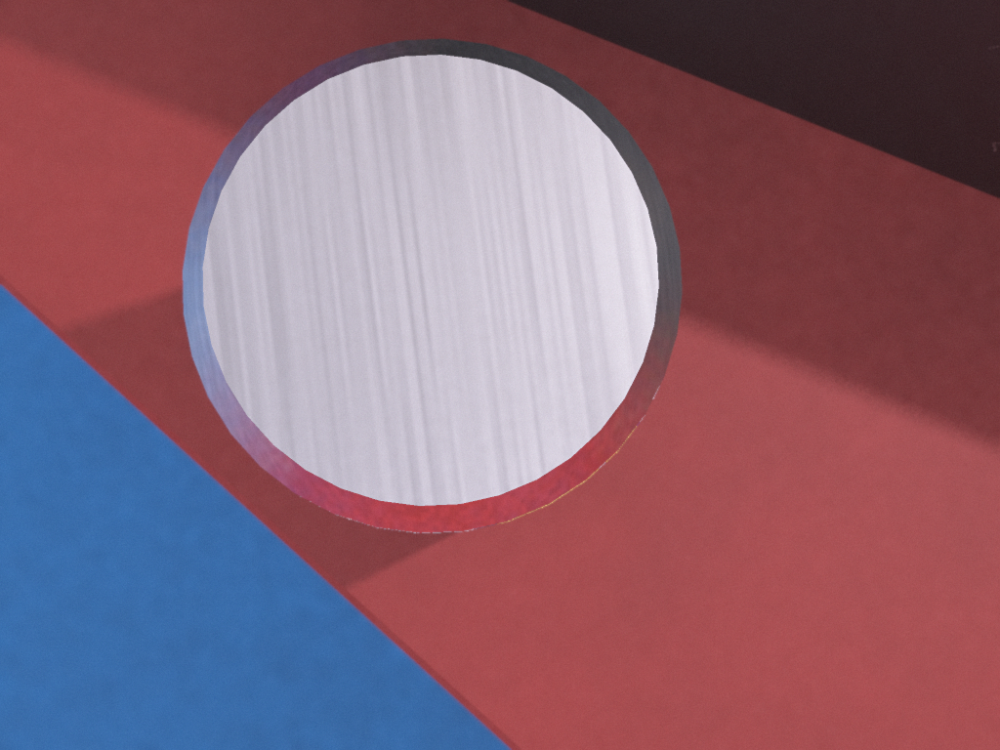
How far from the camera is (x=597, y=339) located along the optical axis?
0.17m

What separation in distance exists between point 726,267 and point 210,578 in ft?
2.86

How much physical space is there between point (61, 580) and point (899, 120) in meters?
0.97

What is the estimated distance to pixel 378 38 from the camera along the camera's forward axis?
0.933ft

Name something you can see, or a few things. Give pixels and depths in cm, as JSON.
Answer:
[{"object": "can", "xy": [432, 285], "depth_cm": 16.8}]

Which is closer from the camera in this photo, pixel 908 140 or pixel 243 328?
pixel 243 328

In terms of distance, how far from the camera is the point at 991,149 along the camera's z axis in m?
0.26

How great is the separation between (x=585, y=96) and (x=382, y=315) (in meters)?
0.04

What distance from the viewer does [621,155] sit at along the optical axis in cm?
17.0

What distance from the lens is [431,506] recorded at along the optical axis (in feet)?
0.54

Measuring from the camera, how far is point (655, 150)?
282 mm

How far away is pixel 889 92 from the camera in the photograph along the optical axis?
25.0 centimetres

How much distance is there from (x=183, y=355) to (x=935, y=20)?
17.9 centimetres

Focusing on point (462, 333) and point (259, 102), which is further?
point (259, 102)

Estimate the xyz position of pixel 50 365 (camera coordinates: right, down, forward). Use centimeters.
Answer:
(-41.8, -0.9, 107.9)

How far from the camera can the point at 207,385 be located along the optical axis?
170 millimetres

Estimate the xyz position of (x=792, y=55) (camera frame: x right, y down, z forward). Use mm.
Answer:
(63, -69, 251)
